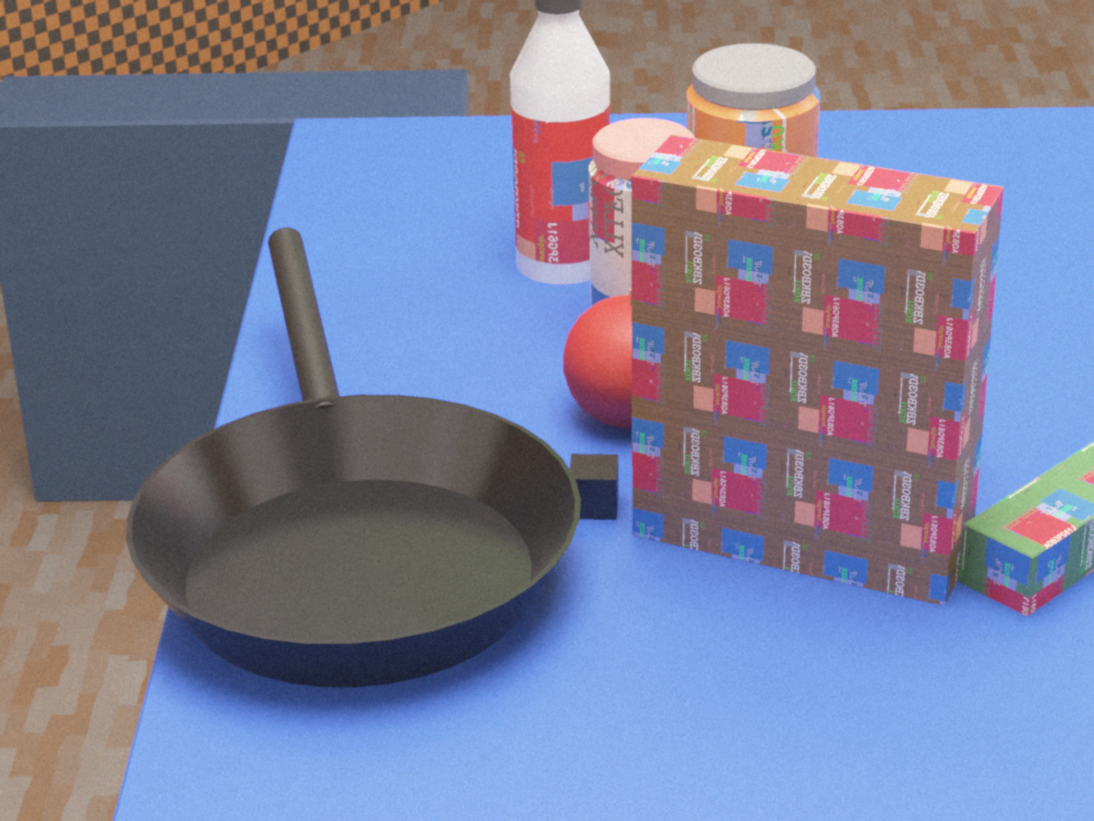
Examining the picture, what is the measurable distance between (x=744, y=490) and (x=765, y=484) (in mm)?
13

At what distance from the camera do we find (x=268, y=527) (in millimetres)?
1293

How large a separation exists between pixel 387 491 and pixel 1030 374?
1.337ft

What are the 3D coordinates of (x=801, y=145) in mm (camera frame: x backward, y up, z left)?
(-1505, 171, -165)

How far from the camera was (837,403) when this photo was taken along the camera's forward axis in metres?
1.188

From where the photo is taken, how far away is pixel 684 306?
47.14 inches

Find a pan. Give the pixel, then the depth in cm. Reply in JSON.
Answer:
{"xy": [351, 523], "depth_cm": 129.5}

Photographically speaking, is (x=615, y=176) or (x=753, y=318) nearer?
(x=753, y=318)

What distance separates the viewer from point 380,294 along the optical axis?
60.51 inches

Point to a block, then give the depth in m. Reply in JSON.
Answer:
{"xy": [596, 484], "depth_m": 1.288}

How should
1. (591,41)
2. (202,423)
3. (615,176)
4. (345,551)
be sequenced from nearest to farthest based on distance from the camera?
(345,551), (615,176), (591,41), (202,423)

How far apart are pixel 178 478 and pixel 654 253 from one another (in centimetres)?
29.7

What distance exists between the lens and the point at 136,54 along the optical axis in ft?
12.757

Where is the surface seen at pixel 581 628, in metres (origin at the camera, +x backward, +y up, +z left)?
(-1.212, -0.114, -0.018)

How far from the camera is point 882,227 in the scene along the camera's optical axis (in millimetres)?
1128

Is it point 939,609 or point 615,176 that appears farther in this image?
point 615,176

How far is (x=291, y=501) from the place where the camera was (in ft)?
4.315

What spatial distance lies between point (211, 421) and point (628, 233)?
4.934ft

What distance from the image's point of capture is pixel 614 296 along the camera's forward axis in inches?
54.21
